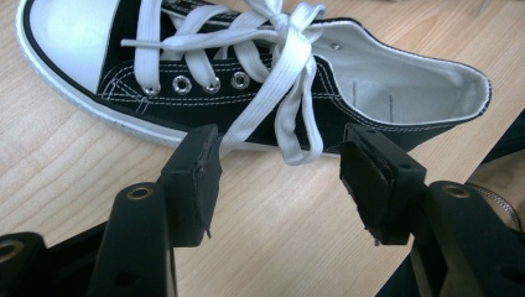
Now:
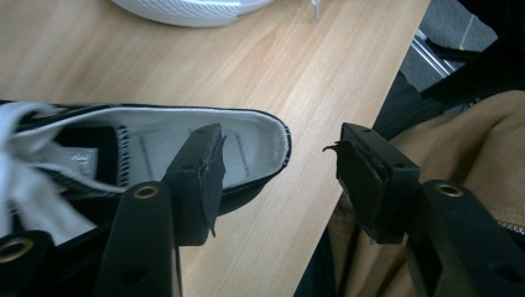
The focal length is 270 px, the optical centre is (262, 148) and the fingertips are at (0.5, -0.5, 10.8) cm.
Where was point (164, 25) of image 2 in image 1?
out of view
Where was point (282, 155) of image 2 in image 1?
[481, 104]
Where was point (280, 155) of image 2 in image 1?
[476, 105]
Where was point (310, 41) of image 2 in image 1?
[466, 32]
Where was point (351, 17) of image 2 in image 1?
[509, 18]
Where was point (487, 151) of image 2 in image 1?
out of view
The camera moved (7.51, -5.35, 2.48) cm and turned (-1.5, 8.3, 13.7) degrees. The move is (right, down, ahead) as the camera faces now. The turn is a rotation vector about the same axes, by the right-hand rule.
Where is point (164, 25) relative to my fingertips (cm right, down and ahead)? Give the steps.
Match in image 1: out of view, so can't triangulate
Estimated depth ≈ 19.3 cm
Right of the camera = (x - centre x) × depth / focal length = (164 - 262) × 19.3 / 270 = -7.0 cm
Down from the camera = (y - centre y) × depth / focal length = (25 - 148) × 19.3 / 270 = -8.8 cm
From the fingertips = (right, down, depth) - fingertips = (-7.0, -8.8, 19.3) - (0.5, -0.5, 10.8) = (-7.5, -8.3, 8.5) cm
Between the fingers? no
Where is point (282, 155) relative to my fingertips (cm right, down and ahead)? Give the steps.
Match in image 1: (481, 104)
Lens distortion: small
Without the rotation = (481, 104) rotated by (1.5, -8.3, -13.7) degrees = (409, 59)
Shift in x = 409 - 282 = 127 px
Pixels from centre = 409 - 262 = 147 px
Depth = (focal length × move right - pixels from centre × move ahead) / shift = (270 × 7.51 - 147 × 2.48) / 127 = (2027.7 - 364.56) / 127 = 1663.14 / 127 = 13.1 cm
Right of the camera = (x - centre x) × depth / focal length = (282 - 262) × 13.1 / 270 = 1.0 cm
Down from the camera = (y - centre y) × depth / focal length = (155 - 148) × 13.1 / 270 = 0.3 cm
From the fingertips = (right, down, depth) - fingertips = (1.0, 0.3, 13.1) - (0.5, -0.5, 10.8) = (0.5, 0.8, 2.3) cm
Between the fingers? no
